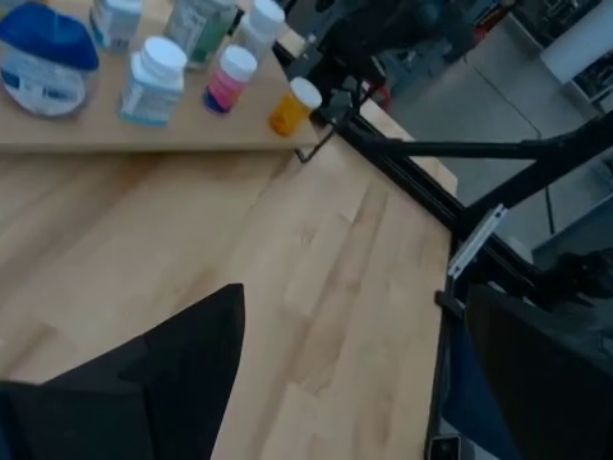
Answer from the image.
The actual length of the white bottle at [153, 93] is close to 0.090 m.
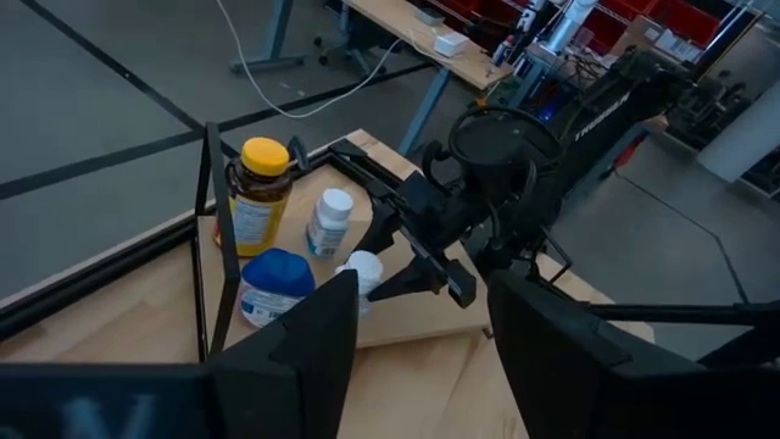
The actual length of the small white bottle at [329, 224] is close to 0.091 m.
